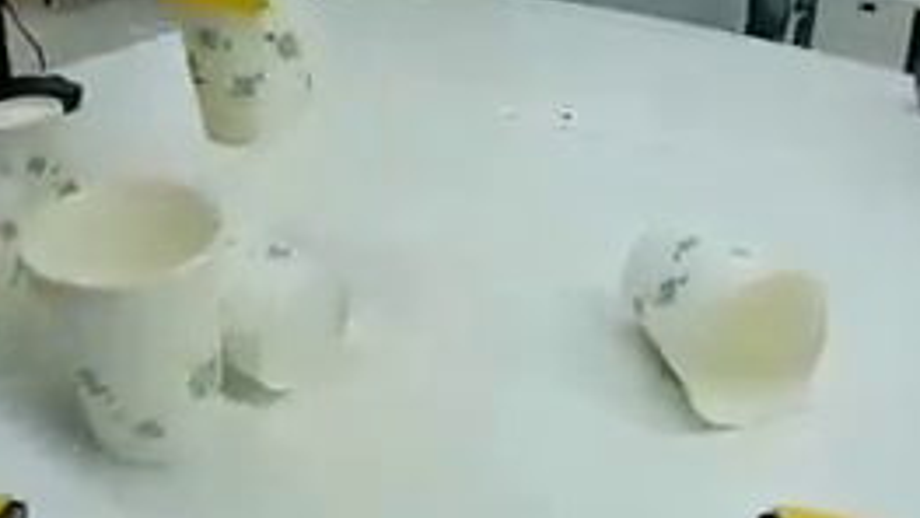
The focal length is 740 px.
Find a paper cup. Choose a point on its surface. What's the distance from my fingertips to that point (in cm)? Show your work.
Where the fingertips would meet: at (444, 465), depth ≈ 12.8 cm
Paper cup: at (246, 57), depth ≈ 31.8 cm
Ahead = object depth - fingertip depth = 31.8 - 12.8 = 19.0 cm
Right of the fingertips ≈ -7.2 cm
Down from the fingertips ≈ -10.2 cm
Total distance = √(ahead² + right² + down²) = √(19.0² + (-7.2)² + (-10.2)²) = 22.7 cm
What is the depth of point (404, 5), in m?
1.124
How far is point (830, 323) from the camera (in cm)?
34.9
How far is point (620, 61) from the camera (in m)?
0.868
